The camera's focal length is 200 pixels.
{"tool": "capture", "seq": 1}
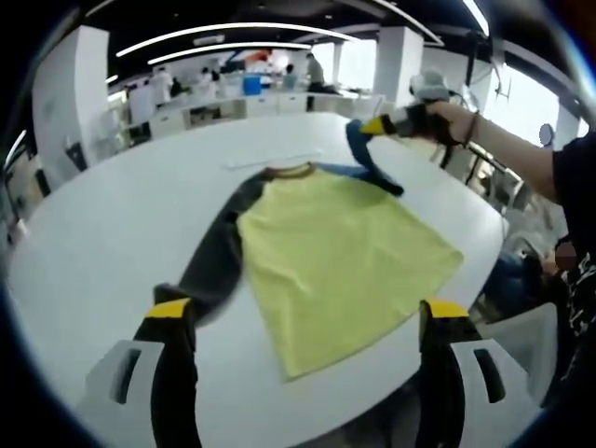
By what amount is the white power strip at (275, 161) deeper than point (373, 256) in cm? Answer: about 23.7 cm
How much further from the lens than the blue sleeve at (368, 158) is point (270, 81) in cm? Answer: about 420.8 cm
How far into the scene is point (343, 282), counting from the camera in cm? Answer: about 26.3 cm
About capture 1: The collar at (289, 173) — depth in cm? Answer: about 46.8 cm
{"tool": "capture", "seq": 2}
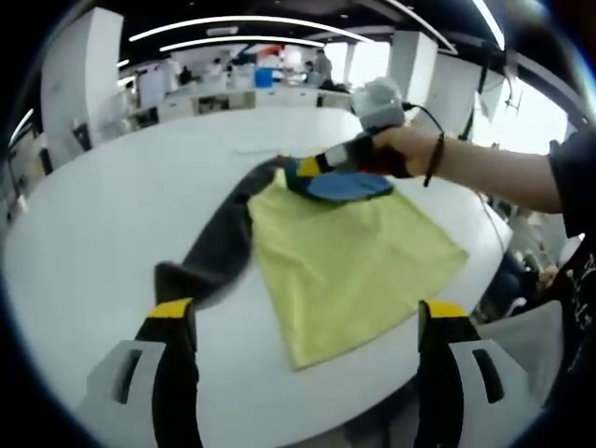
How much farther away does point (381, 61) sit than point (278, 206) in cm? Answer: about 327.2 cm
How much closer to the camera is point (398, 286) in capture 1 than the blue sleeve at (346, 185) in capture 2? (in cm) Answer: 15.2 cm
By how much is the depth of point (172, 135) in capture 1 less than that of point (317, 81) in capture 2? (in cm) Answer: 198.8 cm
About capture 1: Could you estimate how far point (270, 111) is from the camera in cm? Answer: about 211.2 cm
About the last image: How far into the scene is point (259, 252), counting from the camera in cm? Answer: about 26.3 cm
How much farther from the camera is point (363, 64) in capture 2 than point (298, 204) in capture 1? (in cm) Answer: 369.0 cm
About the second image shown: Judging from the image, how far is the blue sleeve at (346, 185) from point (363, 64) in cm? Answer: about 581.7 cm
